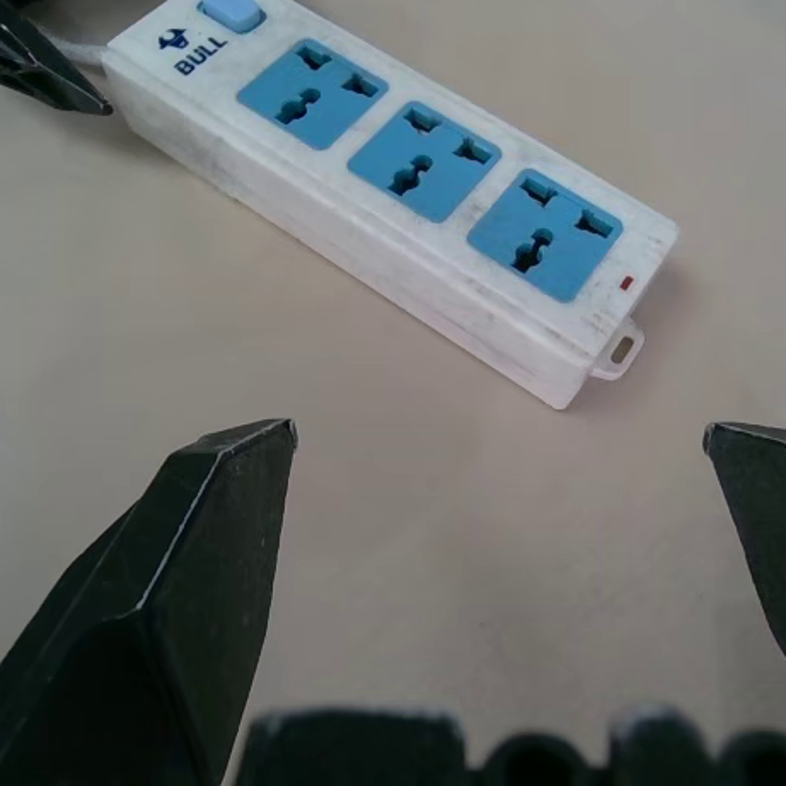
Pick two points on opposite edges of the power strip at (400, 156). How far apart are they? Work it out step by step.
True size ≈ 6.5 cm
Edge pixels: (333, 260), (445, 89)
Apparent size = sqrt((445 - 333)^2 + (260 - 89)^2) = 204 px
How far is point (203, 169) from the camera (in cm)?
22.5
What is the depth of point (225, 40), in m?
0.214
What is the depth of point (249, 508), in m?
0.082
